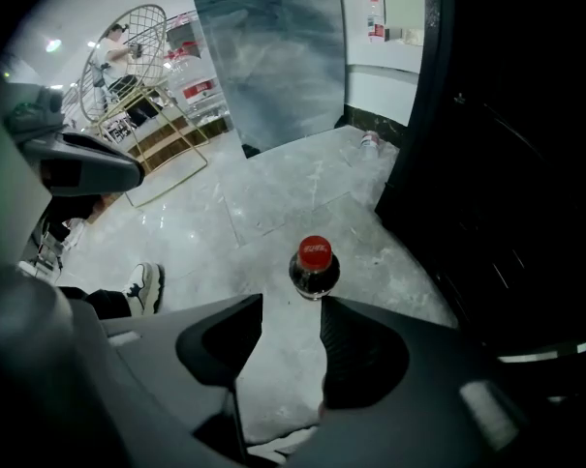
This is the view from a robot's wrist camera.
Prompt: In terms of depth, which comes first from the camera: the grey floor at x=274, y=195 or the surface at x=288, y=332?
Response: the surface at x=288, y=332

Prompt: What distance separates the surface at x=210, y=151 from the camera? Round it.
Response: 67 cm

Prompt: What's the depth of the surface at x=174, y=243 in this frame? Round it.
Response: 37 cm

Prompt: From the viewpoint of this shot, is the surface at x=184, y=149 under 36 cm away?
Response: nope

